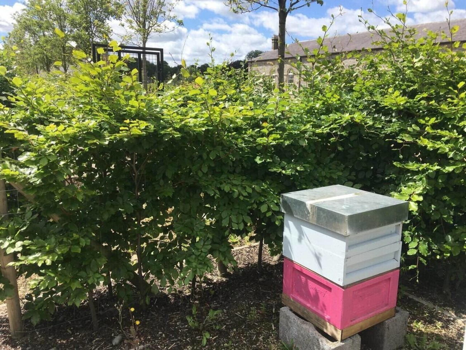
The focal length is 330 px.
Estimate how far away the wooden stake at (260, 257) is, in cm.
353.7
